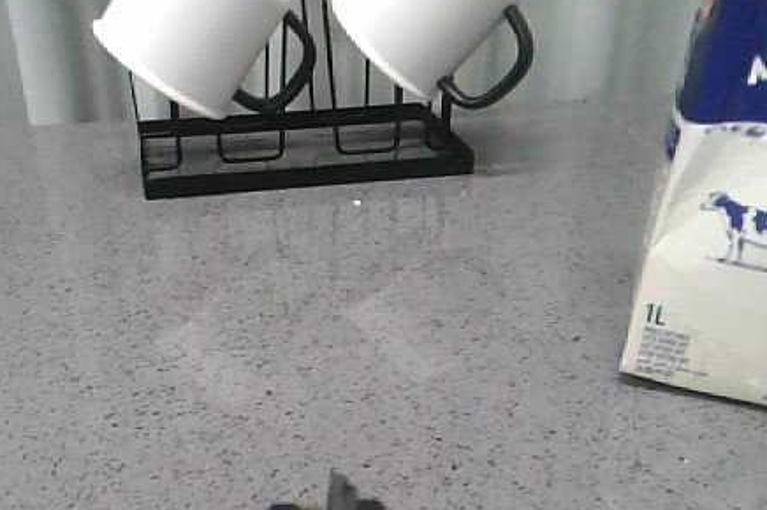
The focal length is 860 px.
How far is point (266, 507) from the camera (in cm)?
30.8
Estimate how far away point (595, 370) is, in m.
0.380
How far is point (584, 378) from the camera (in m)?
0.375
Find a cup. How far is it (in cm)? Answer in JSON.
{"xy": [417, 29], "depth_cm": 51.4}
